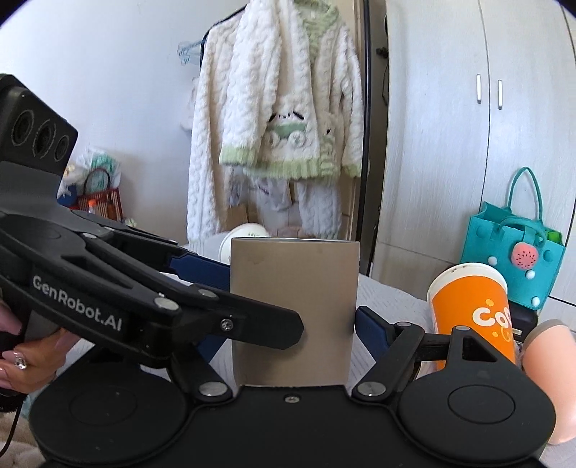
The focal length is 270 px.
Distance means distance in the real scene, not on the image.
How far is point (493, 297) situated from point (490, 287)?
1.3cm

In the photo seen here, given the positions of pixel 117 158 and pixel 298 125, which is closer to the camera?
pixel 298 125

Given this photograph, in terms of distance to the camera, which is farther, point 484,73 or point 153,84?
point 153,84

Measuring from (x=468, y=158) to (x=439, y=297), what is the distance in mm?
700

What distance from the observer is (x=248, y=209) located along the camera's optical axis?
61.13 inches

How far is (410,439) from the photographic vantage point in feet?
0.12

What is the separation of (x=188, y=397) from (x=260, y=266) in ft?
0.23

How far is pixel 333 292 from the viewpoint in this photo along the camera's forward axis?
12.1 centimetres

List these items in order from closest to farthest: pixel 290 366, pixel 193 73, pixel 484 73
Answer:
1. pixel 290 366
2. pixel 484 73
3. pixel 193 73

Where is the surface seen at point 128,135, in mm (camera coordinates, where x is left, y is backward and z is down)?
(802, -1054, -568)

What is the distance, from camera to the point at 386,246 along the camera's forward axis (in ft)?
3.12

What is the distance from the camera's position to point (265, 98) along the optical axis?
61.7 centimetres

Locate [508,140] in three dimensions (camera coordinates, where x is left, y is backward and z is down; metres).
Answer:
(-0.665, -0.562, -0.336)

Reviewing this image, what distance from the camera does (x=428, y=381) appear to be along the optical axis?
53 millimetres

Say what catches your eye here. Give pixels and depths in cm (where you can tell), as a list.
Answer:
- pink bottle [551, 371]
- orange cup [472, 310]: 17.4 cm

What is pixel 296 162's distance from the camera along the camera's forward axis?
71.5 cm

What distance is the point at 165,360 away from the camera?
0.214 feet

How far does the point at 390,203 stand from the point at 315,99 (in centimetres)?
44.2
